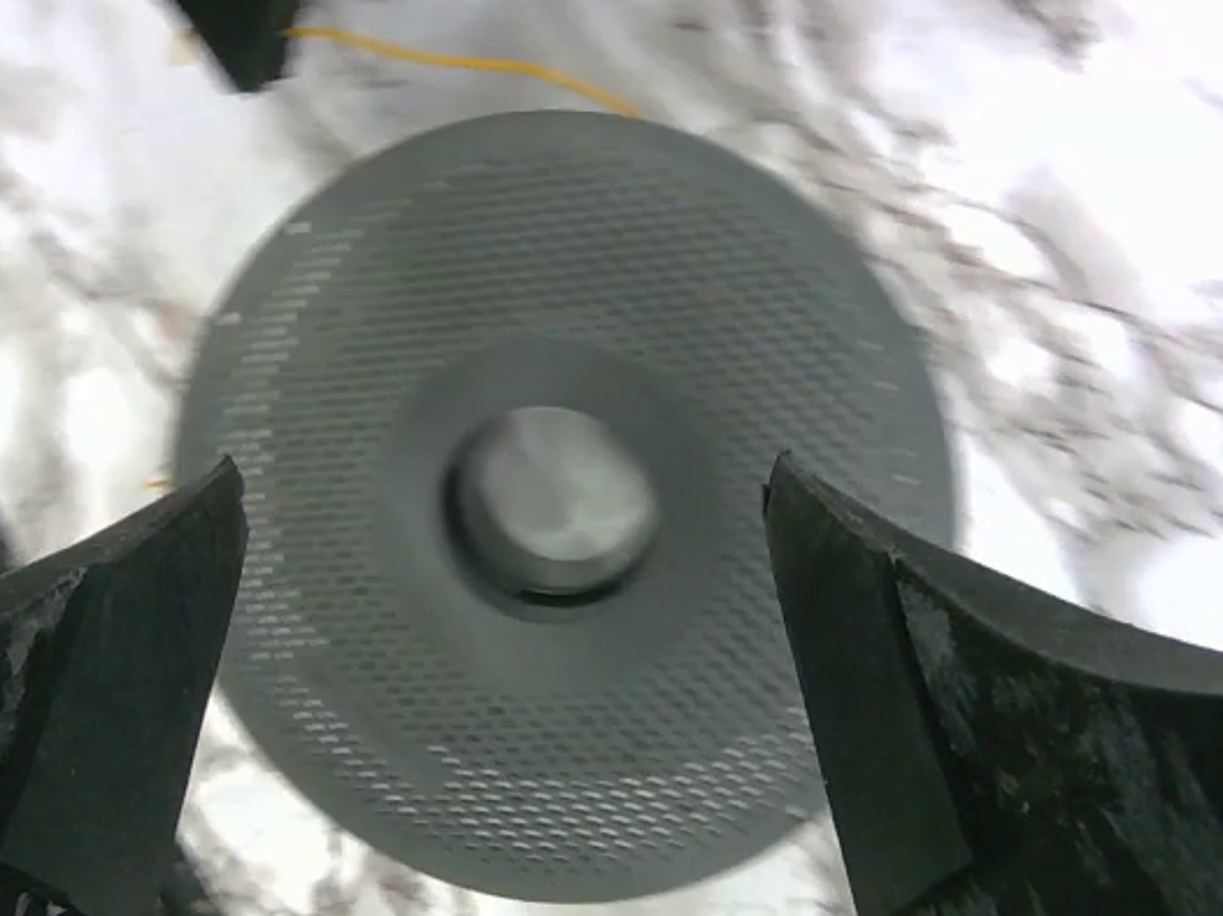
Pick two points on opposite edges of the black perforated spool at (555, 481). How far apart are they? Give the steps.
Physical size ≈ 19.9 cm
Endpoints: (378, 846), (717, 150)
Apparent size = √((717 - 378)² + (846 - 150)²) = 774 px
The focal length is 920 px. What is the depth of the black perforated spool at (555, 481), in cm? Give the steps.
Depth = focal length · physical size / apparent size = 920 · 19.9 / 774 = 23.7 cm
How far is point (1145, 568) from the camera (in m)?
0.273
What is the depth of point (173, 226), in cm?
30.5
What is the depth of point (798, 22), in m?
0.277
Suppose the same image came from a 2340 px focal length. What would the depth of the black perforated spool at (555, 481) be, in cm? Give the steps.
Depth = focal length · physical size / apparent size = 2340 · 19.9 / 774 = 60.2 cm
